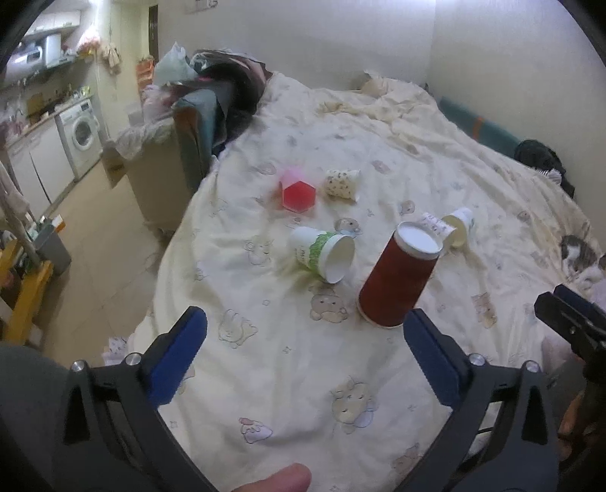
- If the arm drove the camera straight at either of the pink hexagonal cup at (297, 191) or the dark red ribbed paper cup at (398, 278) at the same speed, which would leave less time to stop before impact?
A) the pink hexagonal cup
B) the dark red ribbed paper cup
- B
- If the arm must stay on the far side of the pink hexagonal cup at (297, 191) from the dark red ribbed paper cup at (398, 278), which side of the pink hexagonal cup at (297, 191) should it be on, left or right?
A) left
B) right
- A
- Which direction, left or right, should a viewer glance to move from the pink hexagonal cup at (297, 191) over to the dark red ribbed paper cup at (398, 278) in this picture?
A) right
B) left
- A
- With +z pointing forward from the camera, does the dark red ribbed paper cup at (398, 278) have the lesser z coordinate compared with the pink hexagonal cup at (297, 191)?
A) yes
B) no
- A
